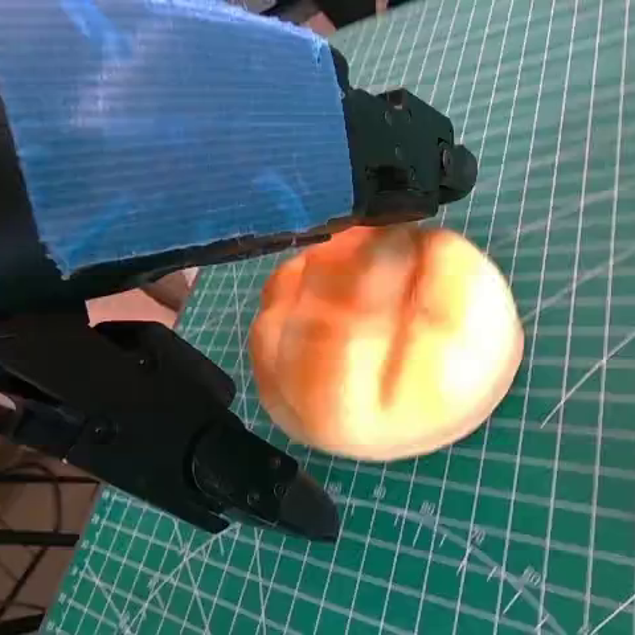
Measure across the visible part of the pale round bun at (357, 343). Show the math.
Real span ≈ 7.5 cm
Edge pixels: (250, 349), (522, 336)
Apparent span = √((522 − 250)² + (349 − 336)²) = 272 px
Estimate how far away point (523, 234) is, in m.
0.174
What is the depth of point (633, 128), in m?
0.173
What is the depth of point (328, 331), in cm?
13.2
